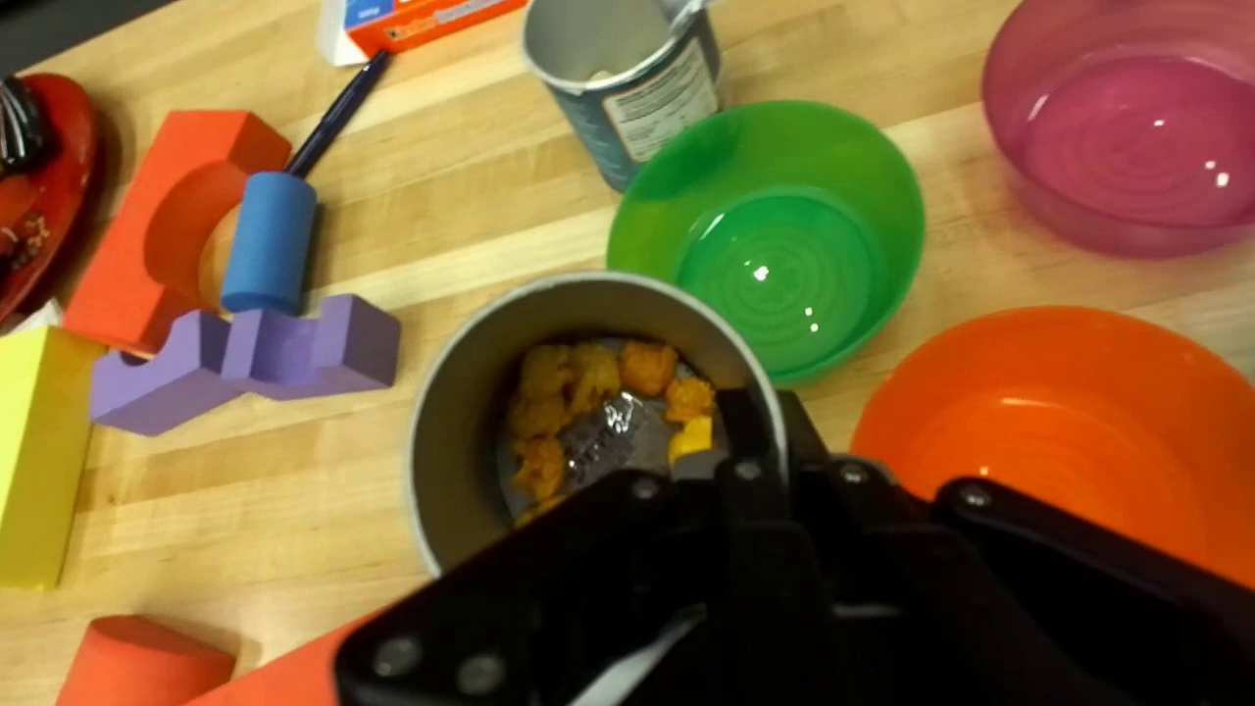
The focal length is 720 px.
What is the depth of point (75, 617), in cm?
39.2
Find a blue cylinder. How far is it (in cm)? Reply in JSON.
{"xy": [263, 282], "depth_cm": 37.9}
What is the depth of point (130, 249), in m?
0.423
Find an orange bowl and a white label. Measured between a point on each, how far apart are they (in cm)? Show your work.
Orange bowl: at (1056, 400), depth ≈ 25.6 cm
White label: at (651, 111), depth ≈ 29.0 cm
Difference in the image plane ≈ 18.3 cm
Depth difference = 29.0 − 25.6 = 3.4 cm
Total distance = √(difference in the image plane² + depth difference²) = √(18.3² + 3.4²) = 18.6 cm
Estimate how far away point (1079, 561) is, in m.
0.102
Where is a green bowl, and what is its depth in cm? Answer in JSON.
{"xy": [769, 217], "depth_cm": 32.4}
